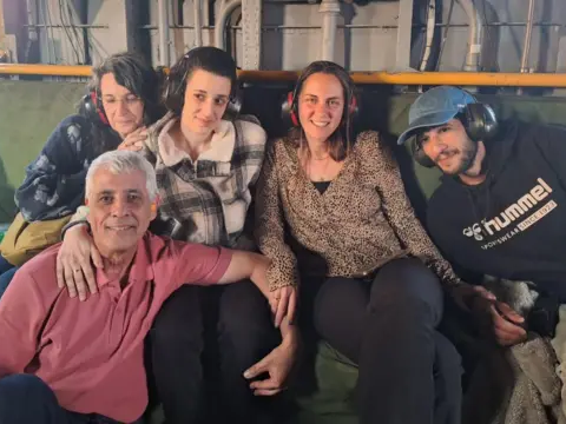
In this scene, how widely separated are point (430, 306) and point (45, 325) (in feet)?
3.43

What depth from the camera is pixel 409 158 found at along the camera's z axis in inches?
83.6

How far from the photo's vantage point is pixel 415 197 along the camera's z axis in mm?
2151

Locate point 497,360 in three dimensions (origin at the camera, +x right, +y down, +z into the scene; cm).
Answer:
(62, 44, 172)

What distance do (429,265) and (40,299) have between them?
1.19 metres

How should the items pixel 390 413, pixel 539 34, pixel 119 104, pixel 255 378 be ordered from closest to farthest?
1. pixel 390 413
2. pixel 255 378
3. pixel 119 104
4. pixel 539 34

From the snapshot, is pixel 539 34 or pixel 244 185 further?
pixel 539 34

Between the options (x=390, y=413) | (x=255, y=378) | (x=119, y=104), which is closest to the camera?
(x=390, y=413)

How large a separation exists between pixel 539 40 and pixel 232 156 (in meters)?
1.77

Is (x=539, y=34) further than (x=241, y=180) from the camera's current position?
Yes

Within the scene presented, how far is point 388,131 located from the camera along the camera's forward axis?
7.13ft

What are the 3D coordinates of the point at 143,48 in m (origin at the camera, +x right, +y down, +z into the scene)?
(-0.78, -0.91, 3.21)

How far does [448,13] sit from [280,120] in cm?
123

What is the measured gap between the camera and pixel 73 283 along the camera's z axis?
60.7 inches

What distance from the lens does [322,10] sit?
286 centimetres

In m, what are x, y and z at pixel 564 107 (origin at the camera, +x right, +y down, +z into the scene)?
(0.98, -0.36, 2.06)

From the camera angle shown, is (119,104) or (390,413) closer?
(390,413)

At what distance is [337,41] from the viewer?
3026 mm

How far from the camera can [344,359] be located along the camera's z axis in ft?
5.89

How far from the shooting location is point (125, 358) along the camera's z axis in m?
1.60

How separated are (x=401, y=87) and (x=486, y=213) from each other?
3.39ft

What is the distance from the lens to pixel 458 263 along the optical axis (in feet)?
6.64

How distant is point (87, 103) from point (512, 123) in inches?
60.0
